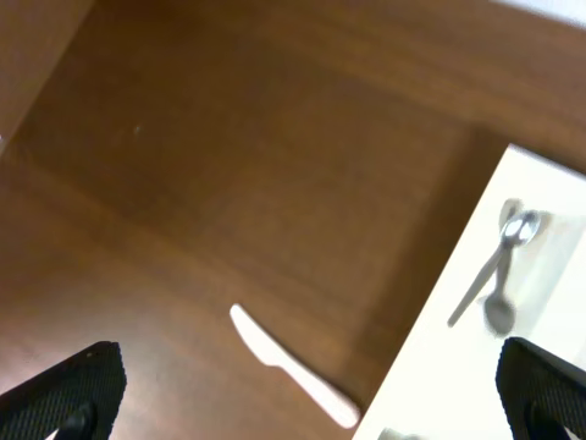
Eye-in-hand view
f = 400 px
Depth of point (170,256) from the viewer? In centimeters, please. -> 47.7 centimeters.
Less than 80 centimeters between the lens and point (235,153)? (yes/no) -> Yes.
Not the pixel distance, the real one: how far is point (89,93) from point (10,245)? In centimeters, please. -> 22.5 centimeters.
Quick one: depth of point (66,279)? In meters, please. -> 0.502 meters.
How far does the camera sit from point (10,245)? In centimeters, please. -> 53.1 centimeters.
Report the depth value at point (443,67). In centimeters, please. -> 44.8 centimeters.
